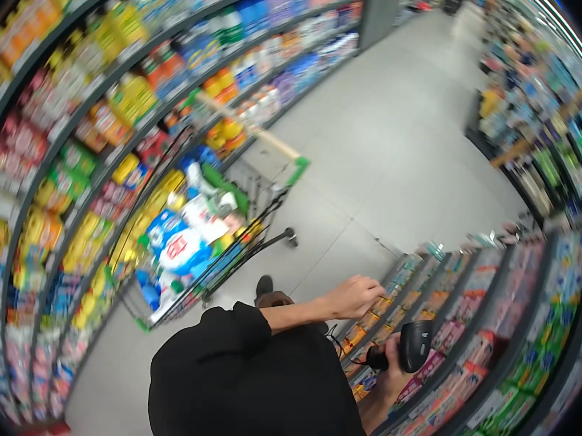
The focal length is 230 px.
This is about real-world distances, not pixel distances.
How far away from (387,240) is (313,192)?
2.182ft

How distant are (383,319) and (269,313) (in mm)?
916

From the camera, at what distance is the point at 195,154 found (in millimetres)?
1191

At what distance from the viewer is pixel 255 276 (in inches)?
58.37

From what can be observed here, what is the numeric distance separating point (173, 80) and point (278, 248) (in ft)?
3.890

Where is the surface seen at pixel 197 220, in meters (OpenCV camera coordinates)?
(-0.361, 0.011, 0.818)

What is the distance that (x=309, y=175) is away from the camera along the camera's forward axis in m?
1.758

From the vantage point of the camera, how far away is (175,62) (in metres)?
0.699

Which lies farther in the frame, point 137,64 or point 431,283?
point 431,283

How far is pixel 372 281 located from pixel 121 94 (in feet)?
3.426

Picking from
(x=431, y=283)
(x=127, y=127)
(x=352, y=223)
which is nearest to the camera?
(x=127, y=127)

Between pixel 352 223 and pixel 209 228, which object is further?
pixel 352 223

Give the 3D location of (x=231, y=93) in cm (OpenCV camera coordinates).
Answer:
(-34.2, -72.2, 112.0)

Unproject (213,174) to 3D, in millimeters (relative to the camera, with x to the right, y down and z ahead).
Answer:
(-310, -176, 848)

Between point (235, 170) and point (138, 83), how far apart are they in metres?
0.939

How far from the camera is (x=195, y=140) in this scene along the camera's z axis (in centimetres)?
115.0

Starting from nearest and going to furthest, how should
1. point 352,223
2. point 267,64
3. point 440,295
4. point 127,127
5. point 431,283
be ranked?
point 127,127 < point 440,295 < point 431,283 < point 267,64 < point 352,223

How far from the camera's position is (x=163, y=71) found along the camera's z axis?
27.02 inches

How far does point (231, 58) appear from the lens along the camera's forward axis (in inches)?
35.50

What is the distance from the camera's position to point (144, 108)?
72.3 cm

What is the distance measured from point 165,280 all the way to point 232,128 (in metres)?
1.039

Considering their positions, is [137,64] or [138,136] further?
[138,136]

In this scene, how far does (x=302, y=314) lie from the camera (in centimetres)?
40.0
